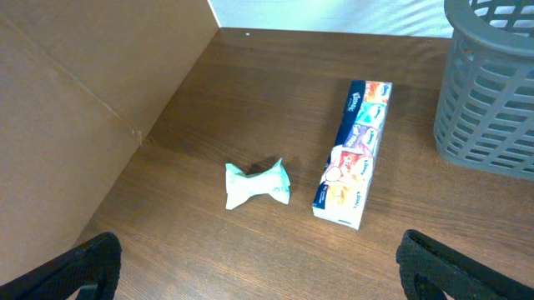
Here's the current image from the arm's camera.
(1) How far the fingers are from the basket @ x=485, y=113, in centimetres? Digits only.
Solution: 32.6
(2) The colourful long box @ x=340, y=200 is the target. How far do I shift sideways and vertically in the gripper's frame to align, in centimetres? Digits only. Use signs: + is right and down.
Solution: +10.8, +17.3
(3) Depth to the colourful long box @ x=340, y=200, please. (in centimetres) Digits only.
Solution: 40.6
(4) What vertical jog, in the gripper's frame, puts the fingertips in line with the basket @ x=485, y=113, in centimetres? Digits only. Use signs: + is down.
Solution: +2.2
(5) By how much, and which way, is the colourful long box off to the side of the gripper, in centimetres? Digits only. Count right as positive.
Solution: +10.8
